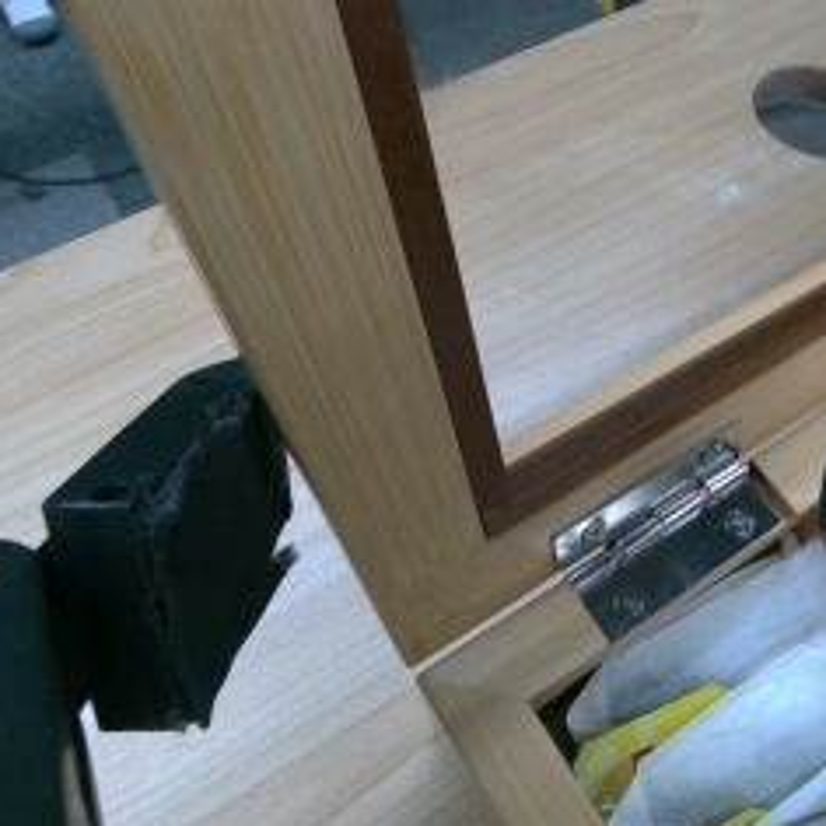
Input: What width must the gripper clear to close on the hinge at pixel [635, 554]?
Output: 1.9 centimeters
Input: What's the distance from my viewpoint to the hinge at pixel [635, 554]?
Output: 12.4 centimeters
